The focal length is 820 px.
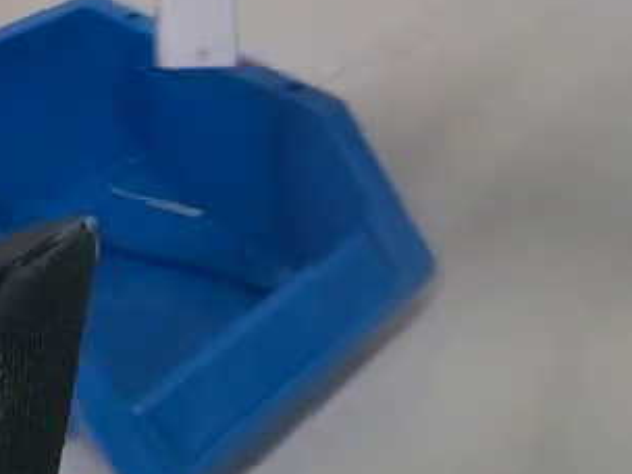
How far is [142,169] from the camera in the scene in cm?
34.6

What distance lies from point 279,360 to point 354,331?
1.06 inches

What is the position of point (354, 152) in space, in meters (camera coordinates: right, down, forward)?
(0.012, -0.026, 0.249)

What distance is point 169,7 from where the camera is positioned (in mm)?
185

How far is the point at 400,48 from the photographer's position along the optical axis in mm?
448

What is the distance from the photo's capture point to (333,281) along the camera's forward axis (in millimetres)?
235

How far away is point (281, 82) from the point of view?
264 millimetres

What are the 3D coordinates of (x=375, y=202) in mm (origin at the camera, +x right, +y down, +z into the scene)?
(18, -11, 248)

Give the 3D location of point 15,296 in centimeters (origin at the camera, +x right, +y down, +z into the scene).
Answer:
(-2.8, 0.6, 7.8)

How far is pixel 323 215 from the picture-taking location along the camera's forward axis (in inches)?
10.54

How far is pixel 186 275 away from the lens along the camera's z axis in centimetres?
30.0

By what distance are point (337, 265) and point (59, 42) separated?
0.493 feet

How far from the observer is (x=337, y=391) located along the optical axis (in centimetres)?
26.4

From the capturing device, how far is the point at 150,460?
19.5 cm
